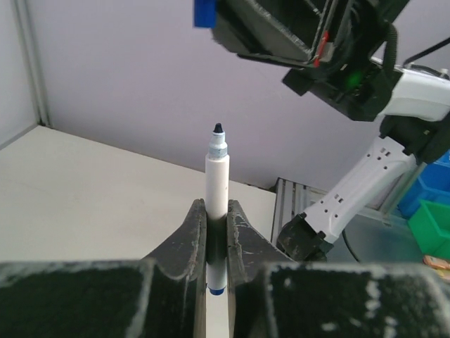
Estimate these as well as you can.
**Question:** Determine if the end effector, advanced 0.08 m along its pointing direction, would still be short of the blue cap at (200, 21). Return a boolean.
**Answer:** false

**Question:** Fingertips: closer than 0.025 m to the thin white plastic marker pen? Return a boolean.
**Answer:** false

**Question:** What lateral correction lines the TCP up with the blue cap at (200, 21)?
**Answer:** left 0.006 m

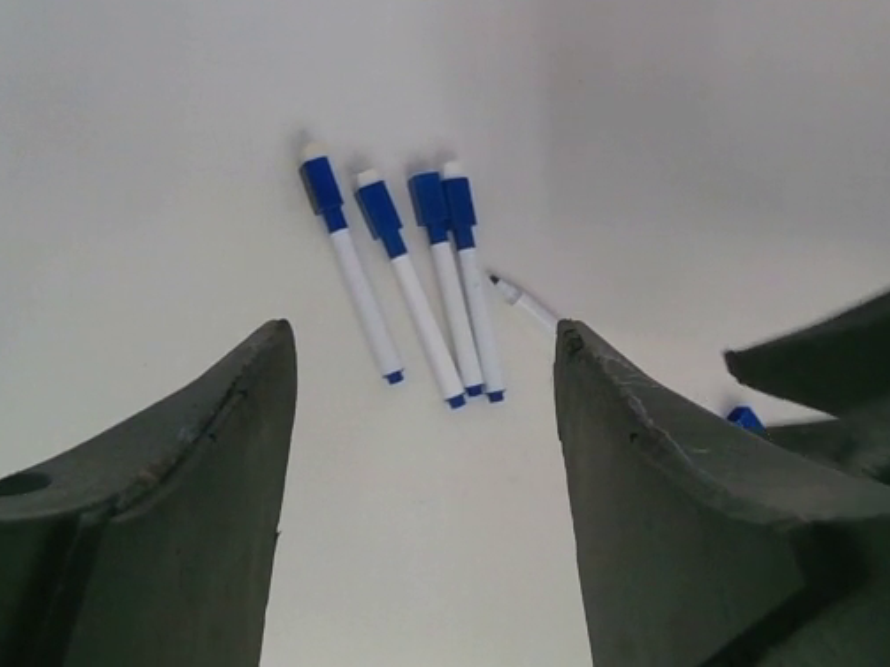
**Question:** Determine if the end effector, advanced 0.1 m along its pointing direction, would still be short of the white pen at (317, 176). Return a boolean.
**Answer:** true

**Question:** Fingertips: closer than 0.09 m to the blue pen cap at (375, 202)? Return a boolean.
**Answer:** false

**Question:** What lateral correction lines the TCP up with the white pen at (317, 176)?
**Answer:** left 0.049 m

